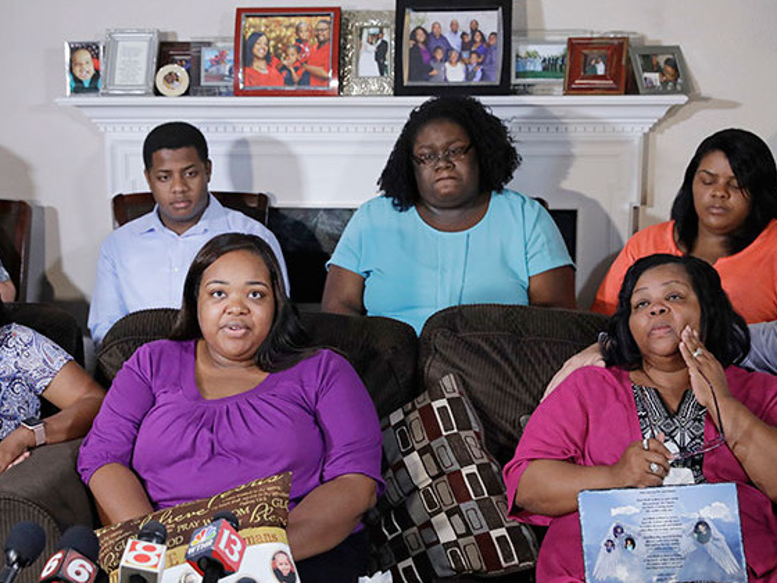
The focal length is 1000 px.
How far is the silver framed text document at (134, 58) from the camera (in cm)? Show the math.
Edge pixels: (130, 29), (130, 95)
Actual size ≈ 25.3 cm
Size in pixels = 95 − 29 = 66 px
Distance = focal length × actual size / size in pixels = 1000 × 25.3 / 66 = 383.3 cm
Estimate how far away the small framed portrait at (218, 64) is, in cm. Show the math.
Edge pixels: (219, 43), (219, 92)
Actual size ≈ 19.3 cm
Size in pixels = 92 − 43 = 49 px
Distance = focal length × actual size / size in pixels = 1000 × 19.3 / 49 = 393.9 cm
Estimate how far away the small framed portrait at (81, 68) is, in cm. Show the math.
Edge pixels: (84, 41), (84, 94)
Actual size ≈ 20.7 cm
Size in pixels = 94 − 41 = 53 px
Distance = focal length × actual size / size in pixels = 1000 × 20.7 / 53 = 390.6 cm
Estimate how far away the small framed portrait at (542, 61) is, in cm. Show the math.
Edge pixels: (528, 37), (528, 92)
Actual size ≈ 20.6 cm
Size in pixels = 92 − 37 = 55 px
Distance = focal length × actual size / size in pixels = 1000 × 20.6 / 55 = 374.5 cm
